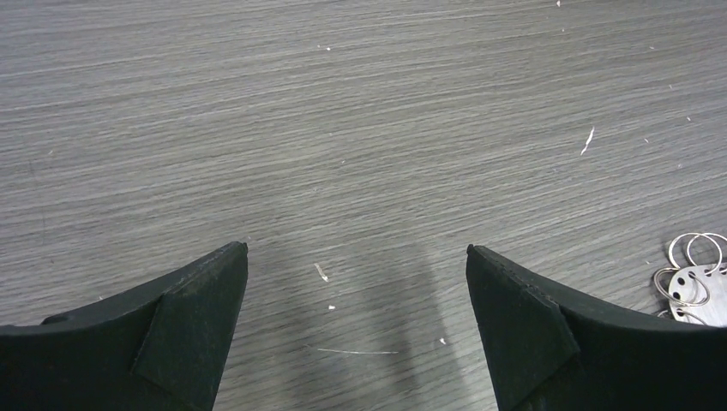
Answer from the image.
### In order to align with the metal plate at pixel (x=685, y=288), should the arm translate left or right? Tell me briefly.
The metal plate? right.

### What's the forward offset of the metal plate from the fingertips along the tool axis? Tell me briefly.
Approx. 1.1cm.

